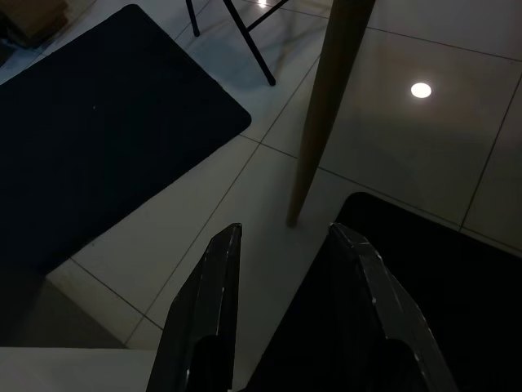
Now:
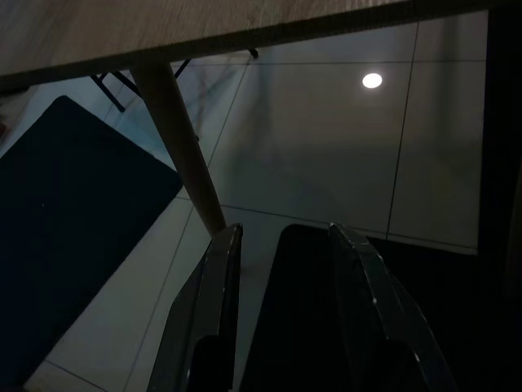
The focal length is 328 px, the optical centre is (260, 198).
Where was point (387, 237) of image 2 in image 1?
[460, 230]
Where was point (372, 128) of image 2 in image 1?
[466, 118]
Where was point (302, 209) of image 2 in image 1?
[374, 180]
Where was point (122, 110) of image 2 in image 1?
[197, 35]
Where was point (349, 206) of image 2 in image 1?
[425, 189]
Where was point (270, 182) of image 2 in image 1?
[345, 145]
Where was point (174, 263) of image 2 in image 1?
[225, 200]
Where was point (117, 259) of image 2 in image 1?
[163, 181]
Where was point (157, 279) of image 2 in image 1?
[204, 212]
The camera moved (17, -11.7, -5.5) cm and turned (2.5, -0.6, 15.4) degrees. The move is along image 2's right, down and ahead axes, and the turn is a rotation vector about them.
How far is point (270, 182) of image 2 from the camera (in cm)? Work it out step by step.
In image 1: (345, 145)
Lens distortion: small
Corrected for the turn = (345, 145) rotated by (-2.5, 0.6, -15.4) degrees = (333, 138)
Parallax in x = 333 - 270 = 63 px
Pixels from centre = 333 - 260 = 73 px
Depth = (focal length * move right - pixels from centre * move ahead) / parallax = (328 * 17 - 73 * (-5.5)) / 63 = (5576 - (-401.5)) / 63 = 5977.5 / 63 = 94.9 cm
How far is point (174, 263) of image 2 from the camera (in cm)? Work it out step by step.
In image 1: (225, 200)
Lens distortion: small
Corrected for the turn = (225, 200) rotated by (-2.5, 0.6, -15.4) degrees = (232, 223)
Parallax in x = 232 - 174 = 58 px
Pixels from centre = 232 - 260 = -28 px
Depth = (focal length * move right - pixels from centre * move ahead) / parallax = (328 * 17 - (-28) * (-5.5)) / 58 = (5576 - 154) / 58 = 5422 / 58 = 93.5 cm
